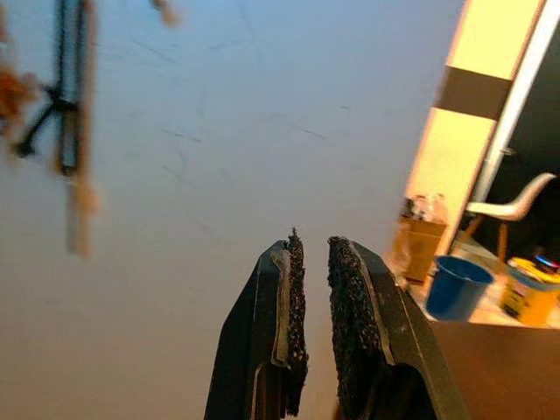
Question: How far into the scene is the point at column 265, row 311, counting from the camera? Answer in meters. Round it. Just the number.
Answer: 0.08

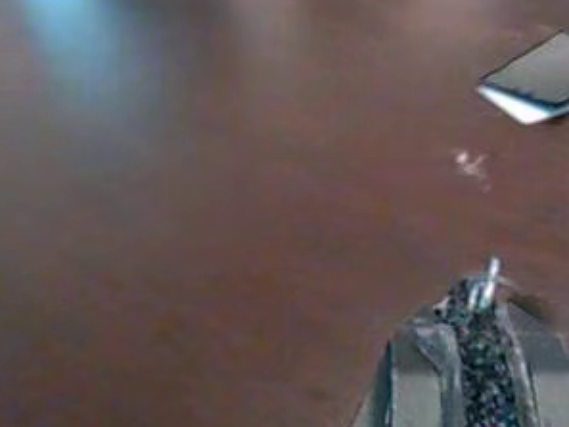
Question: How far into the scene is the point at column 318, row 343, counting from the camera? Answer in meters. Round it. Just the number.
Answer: 0.29

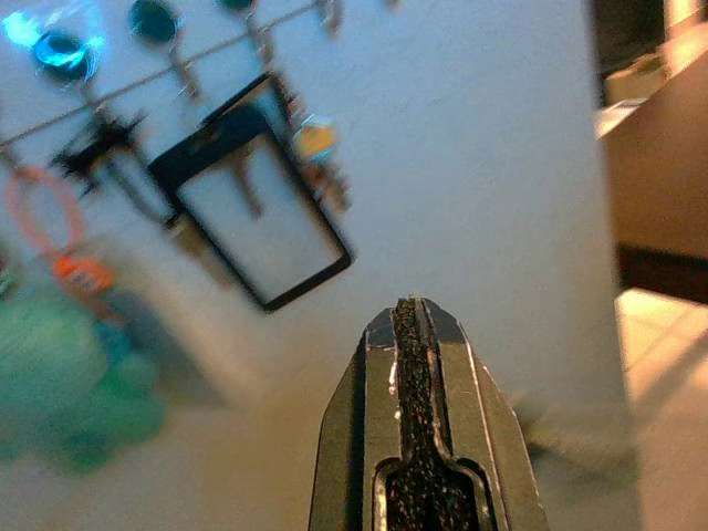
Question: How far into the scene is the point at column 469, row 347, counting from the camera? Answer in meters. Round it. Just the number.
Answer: 0.08

